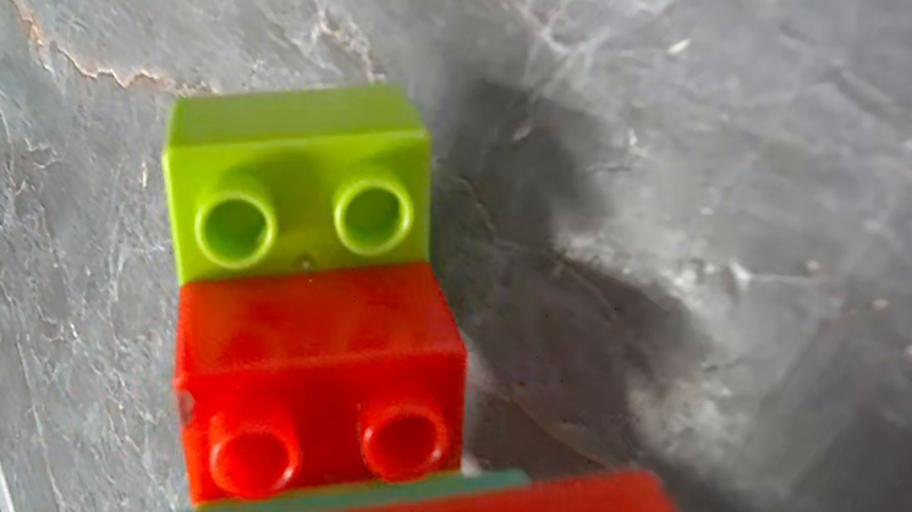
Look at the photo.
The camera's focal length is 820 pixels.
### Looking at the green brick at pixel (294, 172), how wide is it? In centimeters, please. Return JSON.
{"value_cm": 2.2}

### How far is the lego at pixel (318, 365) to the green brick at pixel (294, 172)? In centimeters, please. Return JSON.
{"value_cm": 2.3}

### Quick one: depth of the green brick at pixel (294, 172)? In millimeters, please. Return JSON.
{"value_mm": 99}

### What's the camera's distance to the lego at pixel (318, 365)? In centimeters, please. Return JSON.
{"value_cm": 9.0}

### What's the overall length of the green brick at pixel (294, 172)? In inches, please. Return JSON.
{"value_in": 1.2}

